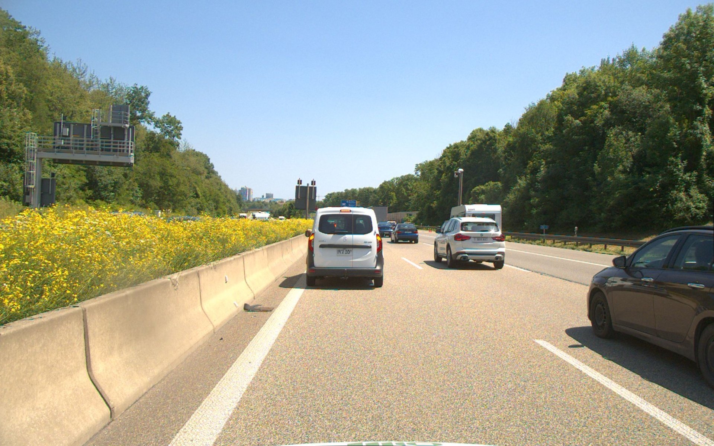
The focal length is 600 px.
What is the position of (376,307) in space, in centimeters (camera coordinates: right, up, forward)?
(23, -148, 1064)

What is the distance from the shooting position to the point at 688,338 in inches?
242

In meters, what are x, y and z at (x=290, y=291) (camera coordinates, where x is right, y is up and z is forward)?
(-1.54, -1.47, 12.88)

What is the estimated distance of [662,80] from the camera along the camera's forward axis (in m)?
46.1

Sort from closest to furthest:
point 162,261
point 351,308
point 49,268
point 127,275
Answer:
point 49,268 < point 127,275 < point 162,261 < point 351,308

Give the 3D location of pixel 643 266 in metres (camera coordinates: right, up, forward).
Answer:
(3.36, -0.54, 7.19)

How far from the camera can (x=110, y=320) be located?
494 centimetres

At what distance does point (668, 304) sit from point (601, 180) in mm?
49660

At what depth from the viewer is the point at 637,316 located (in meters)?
7.26

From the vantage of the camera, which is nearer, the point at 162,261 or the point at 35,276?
the point at 35,276

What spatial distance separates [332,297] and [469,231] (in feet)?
28.1

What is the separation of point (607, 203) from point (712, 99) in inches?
580

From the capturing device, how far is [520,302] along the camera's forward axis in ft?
37.7

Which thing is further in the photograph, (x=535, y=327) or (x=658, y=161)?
(x=658, y=161)

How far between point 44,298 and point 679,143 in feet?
174

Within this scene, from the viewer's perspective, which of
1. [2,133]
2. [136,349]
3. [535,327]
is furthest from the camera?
[2,133]

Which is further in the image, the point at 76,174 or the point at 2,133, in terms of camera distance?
the point at 76,174

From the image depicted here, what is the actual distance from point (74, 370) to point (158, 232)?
3.76 metres

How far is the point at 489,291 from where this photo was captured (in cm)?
1327

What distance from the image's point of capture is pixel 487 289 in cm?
1372

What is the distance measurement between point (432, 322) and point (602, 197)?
46.0 metres

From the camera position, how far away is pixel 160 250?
264 inches

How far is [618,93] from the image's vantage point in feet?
187
